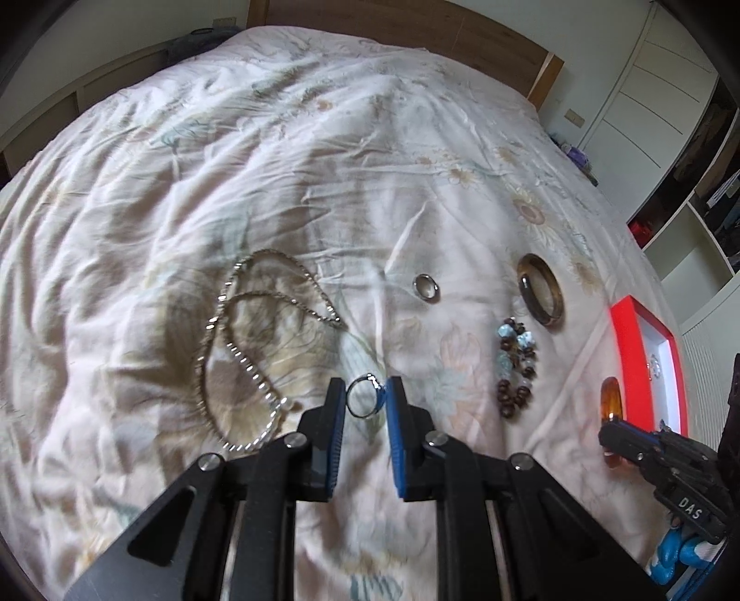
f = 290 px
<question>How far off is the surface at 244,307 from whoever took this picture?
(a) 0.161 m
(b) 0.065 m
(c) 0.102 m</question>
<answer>a</answer>
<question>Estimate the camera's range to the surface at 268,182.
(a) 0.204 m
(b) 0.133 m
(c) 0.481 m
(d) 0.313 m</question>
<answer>a</answer>
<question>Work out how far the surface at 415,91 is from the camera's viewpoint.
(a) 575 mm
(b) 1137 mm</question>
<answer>a</answer>
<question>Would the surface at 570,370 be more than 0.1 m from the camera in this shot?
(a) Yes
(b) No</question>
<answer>a</answer>
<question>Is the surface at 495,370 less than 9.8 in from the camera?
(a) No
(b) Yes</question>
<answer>b</answer>
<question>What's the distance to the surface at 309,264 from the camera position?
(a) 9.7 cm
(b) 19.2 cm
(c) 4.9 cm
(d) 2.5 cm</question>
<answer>b</answer>
